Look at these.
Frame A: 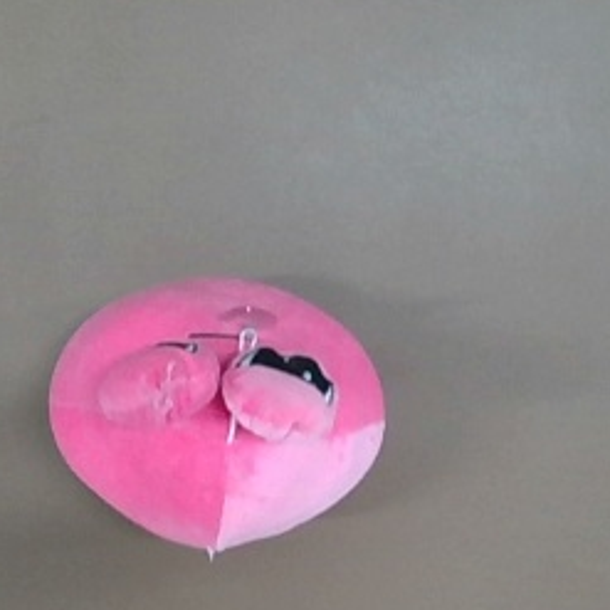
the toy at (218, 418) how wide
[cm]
about 18.0 centimetres
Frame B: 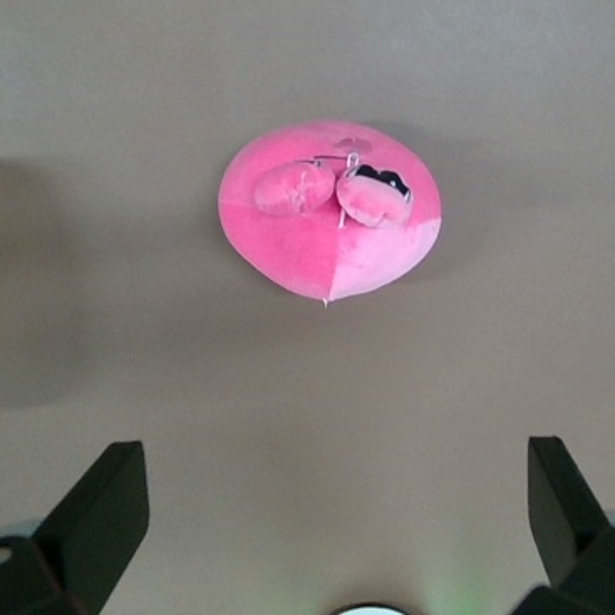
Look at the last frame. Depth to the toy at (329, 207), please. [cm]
about 47.6 centimetres
